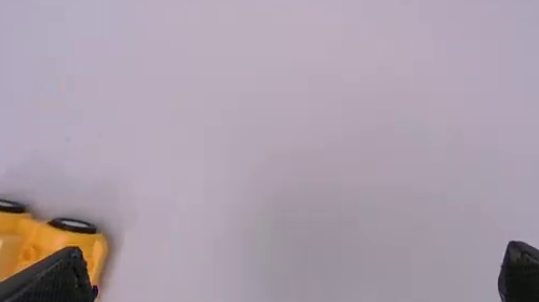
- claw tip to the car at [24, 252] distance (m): 0.219
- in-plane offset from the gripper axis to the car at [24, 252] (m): left 0.156, then down 0.106
